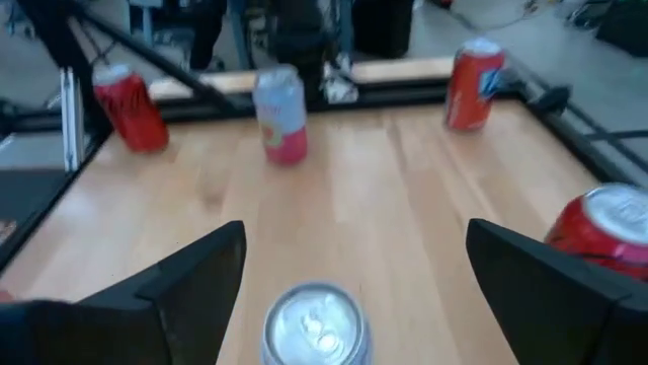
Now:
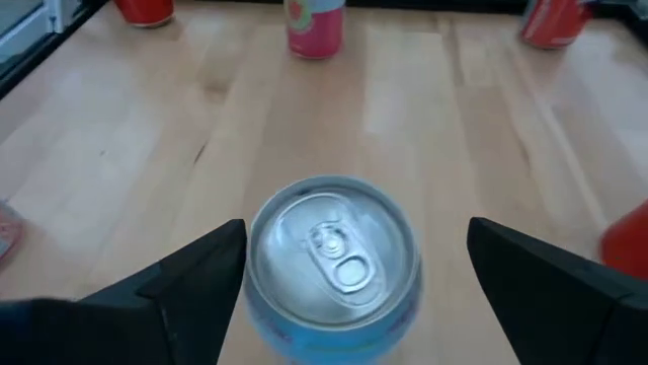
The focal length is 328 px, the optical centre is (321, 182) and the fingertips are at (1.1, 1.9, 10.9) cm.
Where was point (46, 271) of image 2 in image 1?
out of view
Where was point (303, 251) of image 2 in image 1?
[297, 332]
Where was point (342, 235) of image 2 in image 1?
[319, 320]
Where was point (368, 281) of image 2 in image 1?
[336, 347]
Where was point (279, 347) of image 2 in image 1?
out of view
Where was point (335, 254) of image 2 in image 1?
[316, 332]
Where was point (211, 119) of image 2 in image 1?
[211, 224]
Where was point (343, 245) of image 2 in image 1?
[321, 326]
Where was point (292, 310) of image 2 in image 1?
out of view
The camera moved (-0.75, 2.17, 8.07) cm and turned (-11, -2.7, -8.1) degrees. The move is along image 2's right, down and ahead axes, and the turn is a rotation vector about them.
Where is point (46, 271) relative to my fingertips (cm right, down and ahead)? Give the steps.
Match in image 1: out of view, so can't triangulate
Depth by eye ≈ 22.2 cm
Right of the camera ≈ -18.9 cm
Down from the camera ≈ 6.1 cm
From the fingertips = (right, down, depth) − fingertips = (-18.9, 6.1, 22.2) − (1.1, 1.9, 10.9) = (-20.0, 4.2, 11.3) cm
Is that point where the fingertips would close? no
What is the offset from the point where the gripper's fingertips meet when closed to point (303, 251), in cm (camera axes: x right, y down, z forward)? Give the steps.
Match in image 1: (297, 332)
Lens distortion: small
With the camera's turn undone = (297, 332) rotated by (11, 2.7, 8.1) degrees = (298, 258)
Shift in y = 258 − 251 = 7 px, too small to triangulate
Depth by eye ≈ 10.1 cm
Right of the camera = (x − centre x) × depth / focal length = (303 − 321) × 10.1 / 328 = -0.6 cm
Down from the camera = (y − centre y) × depth / focal length = (251 − 182) × 10.1 / 328 = 2.1 cm
From the fingertips = (right, down, depth) − fingertips = (-0.6, 2.1, 10.1) − (1.1, 1.9, 10.9) = (-1.7, 0.2, -0.8) cm
Is that point where the fingertips would close? yes
